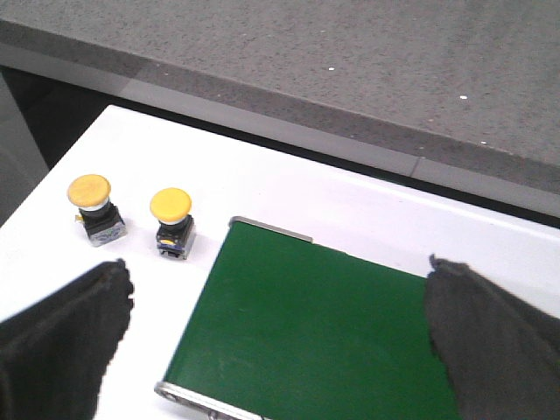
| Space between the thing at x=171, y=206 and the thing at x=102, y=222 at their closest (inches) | 1.5 inches |
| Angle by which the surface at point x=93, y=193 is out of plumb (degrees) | 88° |
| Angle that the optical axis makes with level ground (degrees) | 52° |
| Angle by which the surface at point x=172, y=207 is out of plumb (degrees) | 87° |
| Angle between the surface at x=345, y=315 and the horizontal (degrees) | 1° |
